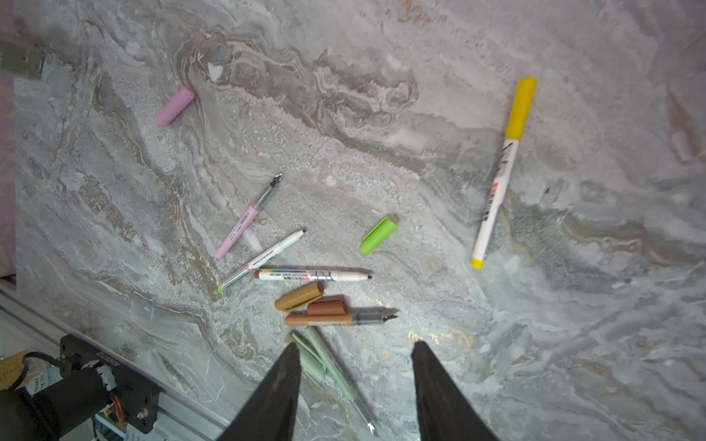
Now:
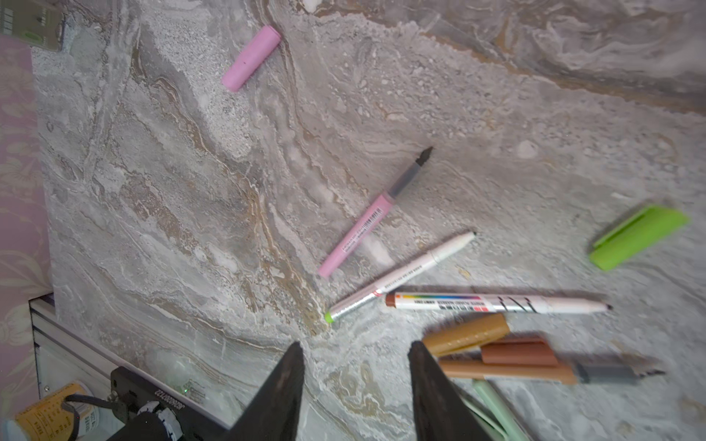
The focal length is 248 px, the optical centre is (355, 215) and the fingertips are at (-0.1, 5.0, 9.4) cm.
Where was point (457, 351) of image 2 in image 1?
[295, 307]
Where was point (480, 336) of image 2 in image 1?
[304, 296]
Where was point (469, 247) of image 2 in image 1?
[303, 240]
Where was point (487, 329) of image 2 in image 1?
[307, 291]
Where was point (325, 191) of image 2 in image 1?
[221, 199]
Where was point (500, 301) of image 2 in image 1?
[315, 274]
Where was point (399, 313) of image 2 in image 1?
[266, 284]
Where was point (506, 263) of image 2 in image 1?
[323, 250]
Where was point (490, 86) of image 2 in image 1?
[311, 141]
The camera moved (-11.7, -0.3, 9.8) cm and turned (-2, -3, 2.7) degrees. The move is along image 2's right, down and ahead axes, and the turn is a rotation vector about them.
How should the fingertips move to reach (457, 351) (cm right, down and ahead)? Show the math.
Same point in image 1: (295, 307)
Lens distortion: small
With the camera's turn undone = (295, 307) rotated by (2, 3, -2.7) degrees = (313, 299)
Disparity in x = 313 - 457 = -144 px
Pixels from centre = 313 - 355 = -42 px
Depth = (focal length * move right - pixels from centre * move ahead) / disparity = (248 * (-11.7) - (-42) * 9.8) / (-144) = (-2901.6 - (-411.6)) / (-144) = -2490 / (-144) = 17.3 cm
Right of the camera: about 7.2 cm
Down from the camera: about 8.9 cm
Offset = (right, down, depth) - fingertips = (7.2, 8.9, 17.3) - (-0.1, 5.0, 9.4) = (7.3, 3.9, 7.9) cm
Is that point where the fingertips would close? no
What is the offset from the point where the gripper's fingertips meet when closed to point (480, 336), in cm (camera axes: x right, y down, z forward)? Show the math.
Same point in image 1: (304, 296)
Lens distortion: small
With the camera's turn undone = (304, 296) rotated by (2, 3, -2.7) degrees = (321, 288)
Disparity in x = 321 - 480 = -159 px
Pixels from centre = 321 - 355 = -34 px
Depth = (focal length * move right - pixels from centre * move ahead) / disparity = (248 * (-11.7) - (-34) * 9.8) / (-159) = (-2901.6 - (-333.2)) / (-159) = -2568.4 / (-159) = 16.2 cm
Right of the camera: about 8.2 cm
Down from the camera: about 7.4 cm
Offset = (right, down, depth) - fingertips = (8.2, 7.4, 16.2) - (-0.1, 5.0, 9.4) = (8.3, 2.4, 6.8) cm
Is that point where the fingertips would close? no
